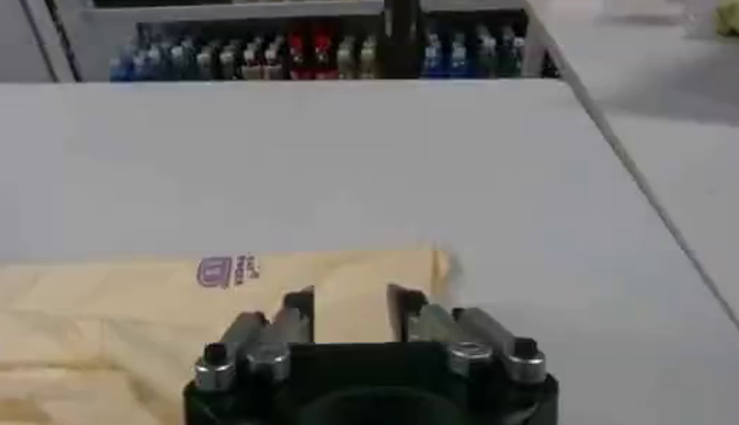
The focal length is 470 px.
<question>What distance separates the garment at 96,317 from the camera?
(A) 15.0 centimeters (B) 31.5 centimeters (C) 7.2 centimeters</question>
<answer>B</answer>
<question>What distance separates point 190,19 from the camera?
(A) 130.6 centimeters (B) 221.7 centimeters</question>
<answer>A</answer>
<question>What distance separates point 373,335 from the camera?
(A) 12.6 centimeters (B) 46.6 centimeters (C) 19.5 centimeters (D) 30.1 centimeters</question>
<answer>D</answer>
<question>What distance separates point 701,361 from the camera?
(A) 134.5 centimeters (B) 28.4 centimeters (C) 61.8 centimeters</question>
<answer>B</answer>
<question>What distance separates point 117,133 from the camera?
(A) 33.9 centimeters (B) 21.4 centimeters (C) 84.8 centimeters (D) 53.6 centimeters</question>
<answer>D</answer>
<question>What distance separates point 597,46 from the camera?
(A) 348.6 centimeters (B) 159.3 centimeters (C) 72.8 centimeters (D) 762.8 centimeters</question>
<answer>C</answer>
